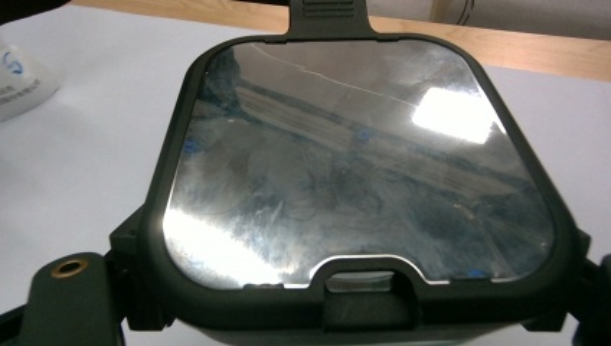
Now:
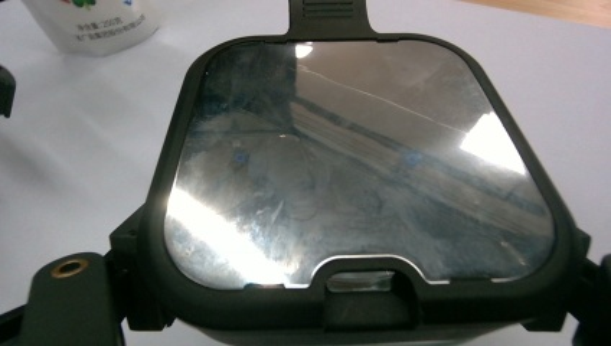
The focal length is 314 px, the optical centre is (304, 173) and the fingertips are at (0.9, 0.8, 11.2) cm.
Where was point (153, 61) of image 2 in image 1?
[51, 122]
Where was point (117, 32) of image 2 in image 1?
[11, 98]
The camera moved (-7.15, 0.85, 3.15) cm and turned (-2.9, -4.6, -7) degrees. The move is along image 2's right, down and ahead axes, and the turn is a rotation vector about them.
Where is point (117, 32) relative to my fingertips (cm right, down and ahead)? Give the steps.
Same point in image 1: (11, 98)
Lens distortion: small
Without the rotation = (11, 98) rotated by (2.9, 4.6, 7) degrees = (62, 55)
Disparity in x = 62 − 117 = -55 px
Pixels from centre = 62 − 304 = -242 px
Depth = (focal length × move right − pixels from centre × move ahead) / disparity = (314 × (-7.15) − (-242) × 3.15) / (-55) = (-2245.1 − (-762.3)) / (-55) = -1482.8 / (-55) = 27.0 cm
Right of the camera ≈ -16.2 cm
Down from the camera ≈ -12.4 cm
Offset = (right, down, depth) − fingertips = (-16.2, -12.4, 27.0) − (0.9, 0.8, 11.2) = (-17.1, -13.2, 15.8) cm
Would the fingertips close on that exact spot? no
